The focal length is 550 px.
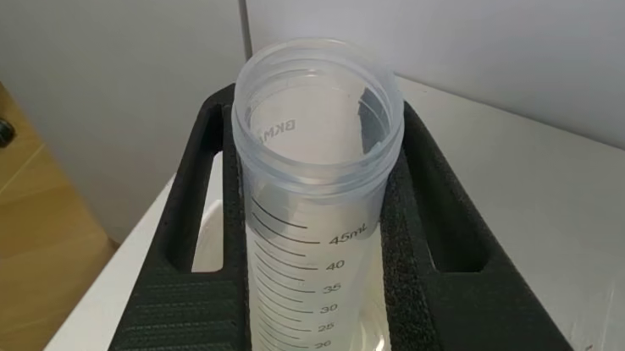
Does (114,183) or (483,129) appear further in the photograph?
(114,183)

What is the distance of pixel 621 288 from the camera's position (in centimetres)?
23.4

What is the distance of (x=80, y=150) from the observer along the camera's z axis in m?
0.766

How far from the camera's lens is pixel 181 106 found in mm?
509

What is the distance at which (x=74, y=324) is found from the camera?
25.5cm

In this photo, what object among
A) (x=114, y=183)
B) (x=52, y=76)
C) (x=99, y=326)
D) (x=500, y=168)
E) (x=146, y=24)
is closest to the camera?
(x=99, y=326)

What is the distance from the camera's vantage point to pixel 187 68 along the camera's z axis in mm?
448

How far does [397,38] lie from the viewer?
307mm

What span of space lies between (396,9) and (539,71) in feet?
0.256

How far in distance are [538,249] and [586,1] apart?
11.4 cm

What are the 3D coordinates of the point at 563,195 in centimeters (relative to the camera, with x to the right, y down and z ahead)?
(12.2, 0.9, 28.2)

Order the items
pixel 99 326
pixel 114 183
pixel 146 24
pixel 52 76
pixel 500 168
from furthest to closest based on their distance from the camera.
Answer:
pixel 114 183, pixel 52 76, pixel 146 24, pixel 500 168, pixel 99 326

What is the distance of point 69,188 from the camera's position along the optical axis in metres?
1.217

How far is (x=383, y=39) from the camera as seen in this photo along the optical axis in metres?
0.313

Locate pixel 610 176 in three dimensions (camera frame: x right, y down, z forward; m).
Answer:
(0.146, -0.001, 0.285)

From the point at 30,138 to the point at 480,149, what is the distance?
1.270 m

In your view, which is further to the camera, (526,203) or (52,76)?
(52,76)

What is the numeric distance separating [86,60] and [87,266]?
0.695m

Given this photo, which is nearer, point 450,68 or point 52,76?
point 450,68

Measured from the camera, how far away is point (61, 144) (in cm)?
79.2

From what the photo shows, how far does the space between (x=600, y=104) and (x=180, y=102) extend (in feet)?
1.139

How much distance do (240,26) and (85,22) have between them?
0.203m

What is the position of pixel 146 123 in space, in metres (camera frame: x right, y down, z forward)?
(-0.180, -0.057, 0.576)
